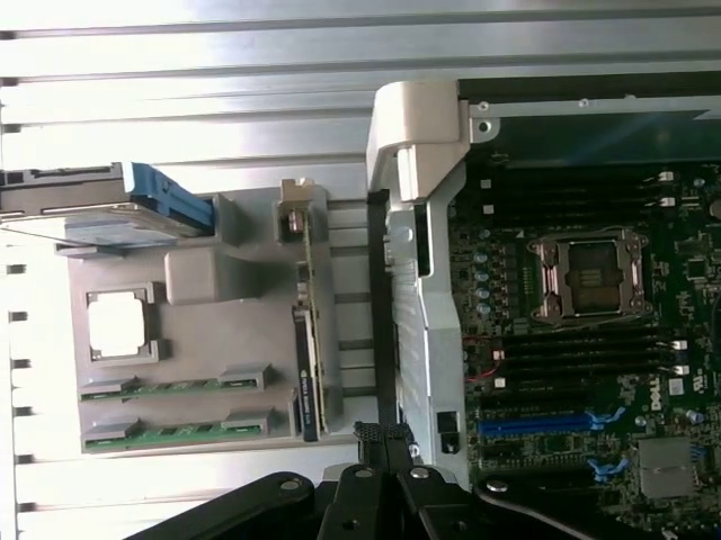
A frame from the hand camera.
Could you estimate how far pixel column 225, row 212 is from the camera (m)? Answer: 0.345m.
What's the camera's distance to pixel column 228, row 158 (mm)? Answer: 378mm.
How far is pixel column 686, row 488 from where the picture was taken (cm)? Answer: 35.4cm.
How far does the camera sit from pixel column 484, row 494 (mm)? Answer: 98mm.
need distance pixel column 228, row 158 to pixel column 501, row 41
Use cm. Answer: 26.0cm.
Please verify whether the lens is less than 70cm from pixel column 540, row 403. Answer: Yes.
